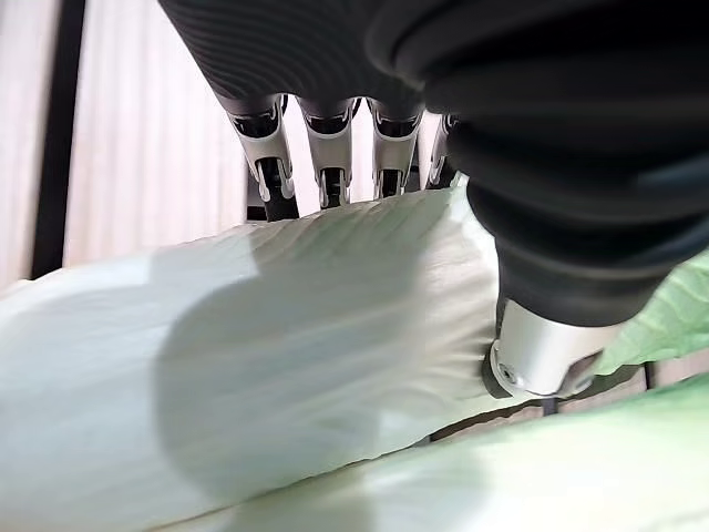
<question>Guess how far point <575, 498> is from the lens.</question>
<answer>about 0.098 m</answer>
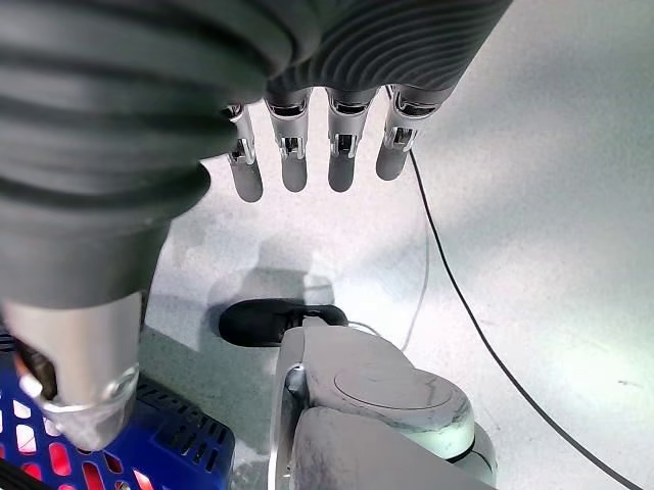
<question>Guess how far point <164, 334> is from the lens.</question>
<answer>about 0.490 m</answer>
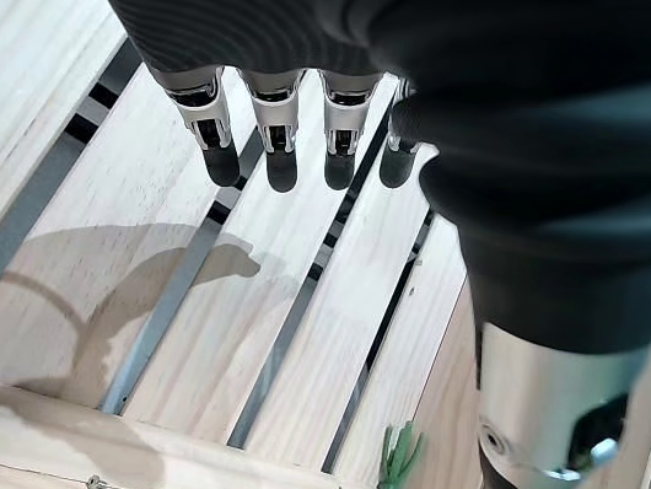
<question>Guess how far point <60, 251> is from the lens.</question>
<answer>about 0.168 m</answer>
